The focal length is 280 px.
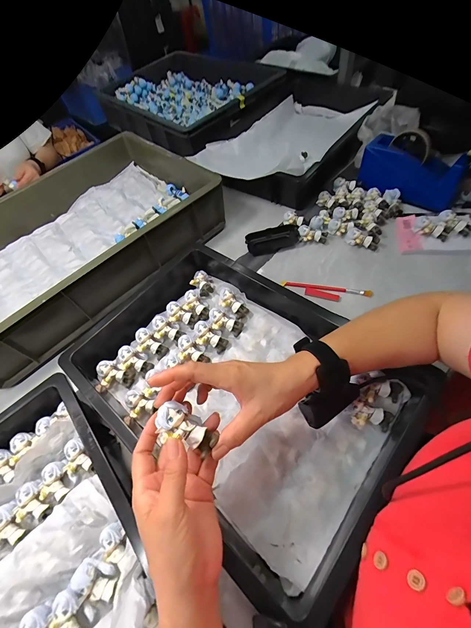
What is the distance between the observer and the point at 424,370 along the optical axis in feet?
1.090

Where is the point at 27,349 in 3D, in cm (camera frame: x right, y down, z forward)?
(-37.1, 6.2, 50.0)

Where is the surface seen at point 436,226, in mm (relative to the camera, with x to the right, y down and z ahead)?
(335, -147, 469)

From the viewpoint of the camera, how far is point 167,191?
69.8 centimetres

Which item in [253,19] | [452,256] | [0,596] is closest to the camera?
[0,596]

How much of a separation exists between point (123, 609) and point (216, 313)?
359 mm

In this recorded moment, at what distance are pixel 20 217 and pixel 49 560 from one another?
0.721 meters

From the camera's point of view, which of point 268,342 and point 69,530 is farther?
point 268,342

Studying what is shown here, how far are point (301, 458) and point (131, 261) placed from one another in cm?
45.2

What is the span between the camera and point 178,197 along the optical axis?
0.662 metres

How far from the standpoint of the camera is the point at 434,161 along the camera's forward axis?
481 millimetres

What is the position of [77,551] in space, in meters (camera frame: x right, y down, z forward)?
(-0.182, 0.274, 0.323)

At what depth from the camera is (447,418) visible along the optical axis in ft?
1.433

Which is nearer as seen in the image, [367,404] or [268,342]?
[367,404]

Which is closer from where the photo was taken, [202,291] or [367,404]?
[367,404]

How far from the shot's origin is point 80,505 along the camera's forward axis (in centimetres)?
34.2

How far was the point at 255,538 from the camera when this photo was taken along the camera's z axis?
306 mm

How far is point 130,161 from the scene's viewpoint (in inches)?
29.81

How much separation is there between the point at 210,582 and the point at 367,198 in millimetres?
619

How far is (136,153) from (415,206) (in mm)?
676

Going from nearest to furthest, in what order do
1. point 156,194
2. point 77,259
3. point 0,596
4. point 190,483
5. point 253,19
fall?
point 190,483
point 0,596
point 77,259
point 156,194
point 253,19

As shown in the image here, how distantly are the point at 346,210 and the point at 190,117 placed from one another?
22.42 inches

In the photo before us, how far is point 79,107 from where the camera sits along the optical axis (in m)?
1.585
